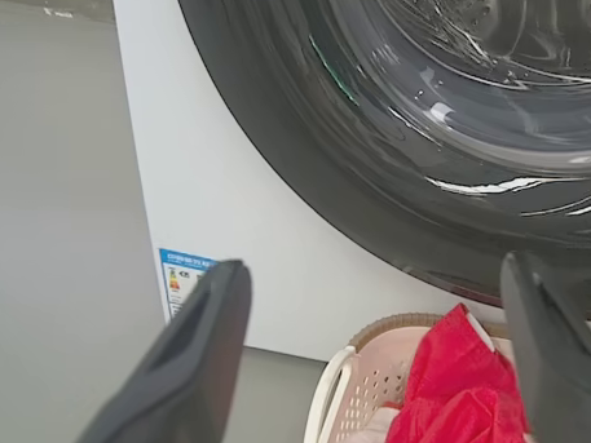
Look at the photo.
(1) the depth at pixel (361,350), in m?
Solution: It's 0.553 m away.
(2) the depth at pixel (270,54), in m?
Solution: It's 0.462 m away.
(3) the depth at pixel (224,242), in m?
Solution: It's 0.629 m away.
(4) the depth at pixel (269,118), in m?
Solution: It's 0.487 m away.
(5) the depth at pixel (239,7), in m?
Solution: It's 0.452 m away.
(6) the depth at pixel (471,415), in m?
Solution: It's 0.481 m away.
